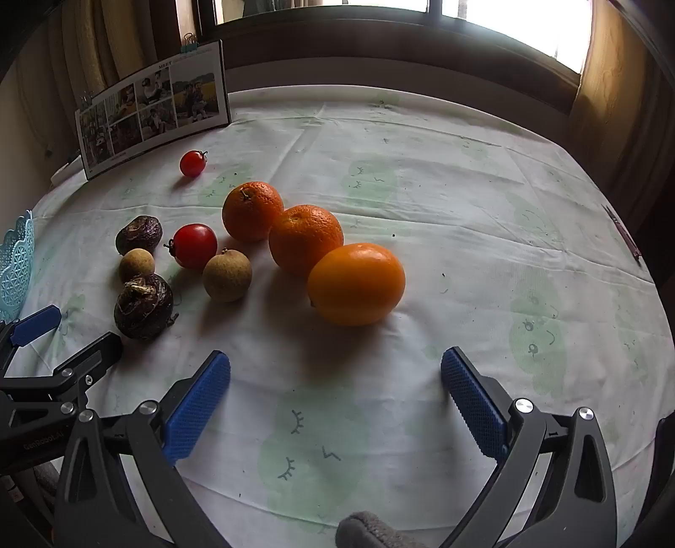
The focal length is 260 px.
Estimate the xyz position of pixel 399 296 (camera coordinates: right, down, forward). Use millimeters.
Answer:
(28, 8, 111)

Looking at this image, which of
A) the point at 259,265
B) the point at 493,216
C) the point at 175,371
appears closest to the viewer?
the point at 175,371

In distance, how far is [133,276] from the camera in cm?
12.6

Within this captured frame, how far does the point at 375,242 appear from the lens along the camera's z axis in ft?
0.511

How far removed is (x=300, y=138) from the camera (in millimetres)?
250

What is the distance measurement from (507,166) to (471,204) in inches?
4.68

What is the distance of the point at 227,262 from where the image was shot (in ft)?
0.401

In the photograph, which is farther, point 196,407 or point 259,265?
point 259,265

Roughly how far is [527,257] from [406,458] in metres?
0.155

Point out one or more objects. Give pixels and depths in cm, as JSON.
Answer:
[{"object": "smooth orange fruit", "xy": [356, 283], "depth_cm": 10.3}]

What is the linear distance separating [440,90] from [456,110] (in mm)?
293

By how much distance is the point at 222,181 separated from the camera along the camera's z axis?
0.683 ft

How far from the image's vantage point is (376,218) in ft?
0.557

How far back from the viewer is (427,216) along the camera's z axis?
17.1 cm

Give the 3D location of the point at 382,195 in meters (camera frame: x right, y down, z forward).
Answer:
(0.035, -0.062, 0.186)

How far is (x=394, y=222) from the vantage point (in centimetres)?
16.7

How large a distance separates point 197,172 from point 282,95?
22.8 cm

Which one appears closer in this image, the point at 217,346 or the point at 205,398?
the point at 205,398
